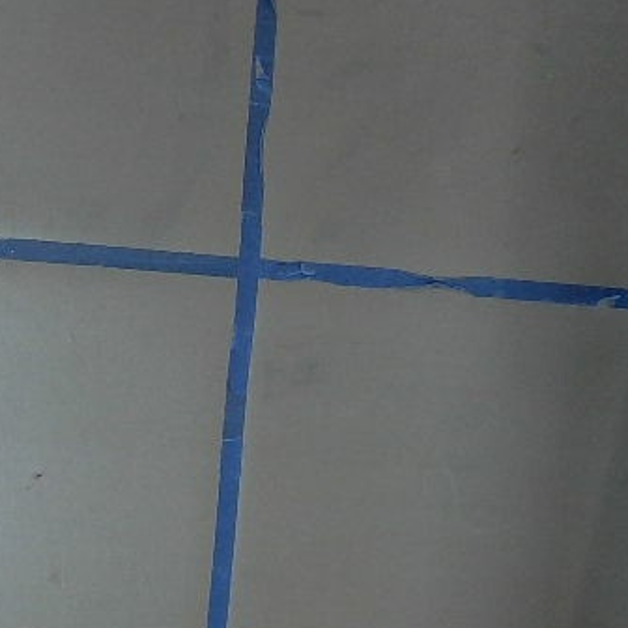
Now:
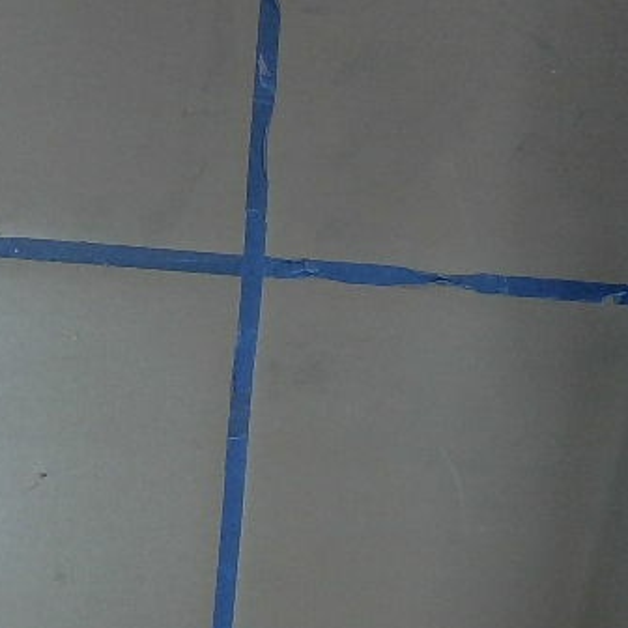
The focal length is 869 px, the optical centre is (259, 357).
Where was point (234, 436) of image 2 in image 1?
[230, 437]
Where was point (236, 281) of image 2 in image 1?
[232, 283]
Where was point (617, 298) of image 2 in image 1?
[612, 301]
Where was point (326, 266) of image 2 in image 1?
[321, 268]
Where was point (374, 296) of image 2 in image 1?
[370, 298]
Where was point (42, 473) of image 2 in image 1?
[37, 474]
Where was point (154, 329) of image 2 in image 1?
[150, 331]
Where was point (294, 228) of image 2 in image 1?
[290, 231]
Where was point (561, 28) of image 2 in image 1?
[557, 32]
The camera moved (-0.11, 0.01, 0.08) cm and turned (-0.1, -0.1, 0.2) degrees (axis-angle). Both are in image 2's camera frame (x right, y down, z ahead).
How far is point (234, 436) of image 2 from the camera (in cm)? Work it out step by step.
Same point in image 1: (230, 437)
Lens distortion: small
With the camera's turn undone = (230, 437) rotated by (0.1, 0.1, -0.2) degrees = (232, 436)
Parallax in x = 232 − 234 = -2 px, too small to triangulate
Estimated depth ≈ 42.9 cm
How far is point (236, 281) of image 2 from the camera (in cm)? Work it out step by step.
Same point in image 1: (232, 283)
Lens distortion: small
With the camera's turn undone = (232, 283) rotated by (0.1, 0.1, -0.2) degrees = (233, 282)
Parallax in x = 233 − 236 = -3 px, too small to triangulate
Estimated depth ≈ 41.8 cm
